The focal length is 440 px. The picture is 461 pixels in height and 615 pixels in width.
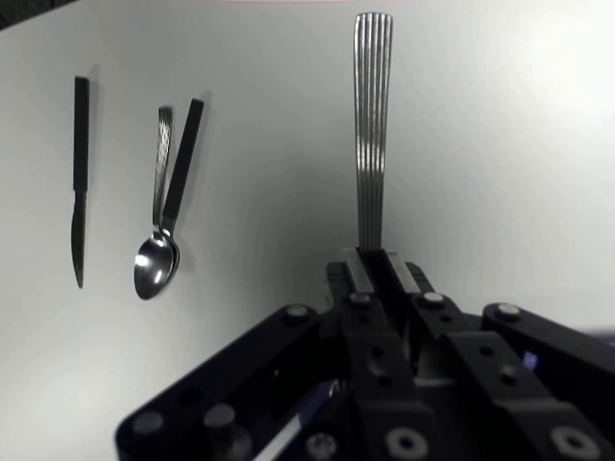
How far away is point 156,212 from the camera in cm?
40.6

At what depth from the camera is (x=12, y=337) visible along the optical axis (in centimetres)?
50.7

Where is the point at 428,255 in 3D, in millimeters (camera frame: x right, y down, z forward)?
(95, 20, 351)

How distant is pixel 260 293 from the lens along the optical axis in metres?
0.400

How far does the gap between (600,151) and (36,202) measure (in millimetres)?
513

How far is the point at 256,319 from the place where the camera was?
0.407m

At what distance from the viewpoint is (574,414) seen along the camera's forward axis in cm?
7.7

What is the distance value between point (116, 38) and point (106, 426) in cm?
41.2

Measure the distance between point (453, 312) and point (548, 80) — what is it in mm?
255

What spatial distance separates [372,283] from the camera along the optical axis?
0.457 ft

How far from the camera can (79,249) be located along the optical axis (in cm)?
45.2

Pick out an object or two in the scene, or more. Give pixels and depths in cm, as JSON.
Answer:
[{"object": "fork", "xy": [371, 128], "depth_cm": 16.4}]

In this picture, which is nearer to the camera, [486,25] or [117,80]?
[486,25]

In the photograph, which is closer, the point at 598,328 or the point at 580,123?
the point at 580,123

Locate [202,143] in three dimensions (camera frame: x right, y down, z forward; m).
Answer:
(-0.095, -0.079, 0.390)

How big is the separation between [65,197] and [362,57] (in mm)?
397

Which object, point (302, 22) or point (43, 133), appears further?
point (43, 133)

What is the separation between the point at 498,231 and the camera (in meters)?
0.334
